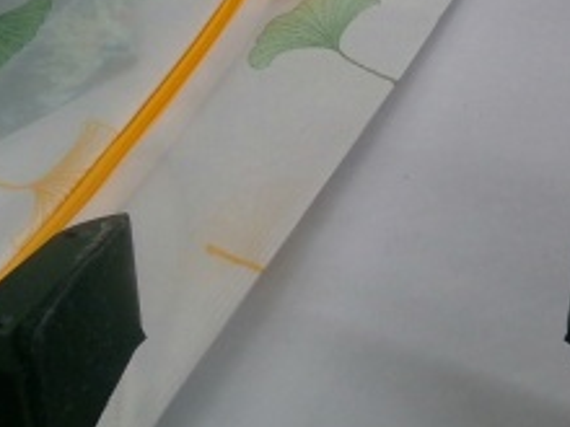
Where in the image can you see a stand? I don't see the stand anywhere in the frame.
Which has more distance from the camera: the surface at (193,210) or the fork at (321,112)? This image doesn't seem to have a fork in it.
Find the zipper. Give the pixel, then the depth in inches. (148,112), 8.4 inches
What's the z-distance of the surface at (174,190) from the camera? Close to 7.5 inches.
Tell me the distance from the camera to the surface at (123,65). Around 9.3 inches.
